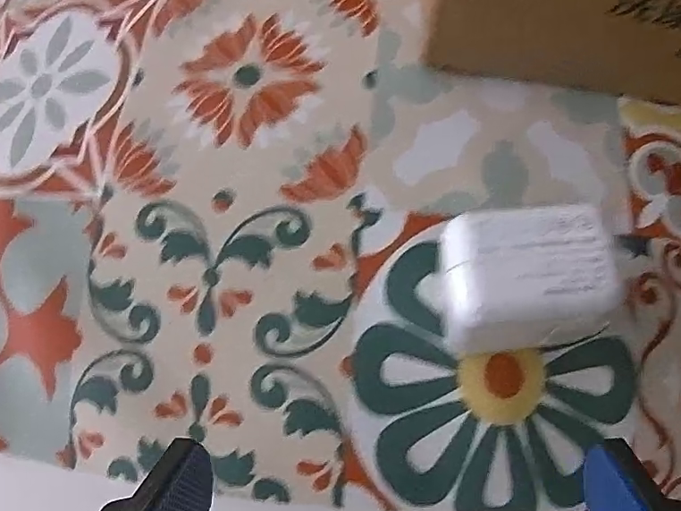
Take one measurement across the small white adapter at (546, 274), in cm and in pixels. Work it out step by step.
Physical size ≈ 4.2 cm
Endpoints: (443, 285), (617, 268)
Size in pixels = √((617 − 443)² + (285 − 268)²) = 175 px
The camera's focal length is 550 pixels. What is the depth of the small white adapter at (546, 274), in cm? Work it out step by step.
Depth = focal length × physical size ÷ size in pixels = 550 × 4.2 ÷ 175 = 13.2 cm
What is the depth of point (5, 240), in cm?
16.4
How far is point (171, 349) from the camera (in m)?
0.160
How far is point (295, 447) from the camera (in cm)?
15.7
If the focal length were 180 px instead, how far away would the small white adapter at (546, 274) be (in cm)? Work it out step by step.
Depth = focal length × physical size ÷ size in pixels = 180 × 4.2 ÷ 175 = 4.3 cm
